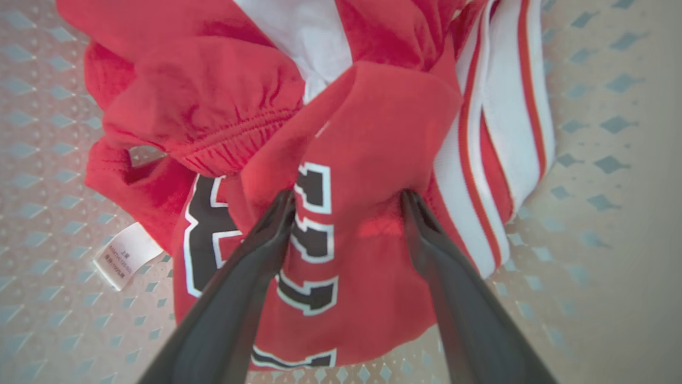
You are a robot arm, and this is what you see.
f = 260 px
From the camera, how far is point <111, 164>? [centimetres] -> Close to 11.6 centimetres.
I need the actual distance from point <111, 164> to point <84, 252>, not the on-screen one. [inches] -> About 1.8 inches, straight-line.
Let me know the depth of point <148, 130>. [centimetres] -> 9.3 centimetres from the camera.
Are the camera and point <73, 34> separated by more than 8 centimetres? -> Yes.
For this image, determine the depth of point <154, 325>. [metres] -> Somewhere near 0.146 metres.
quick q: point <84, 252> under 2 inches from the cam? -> No.
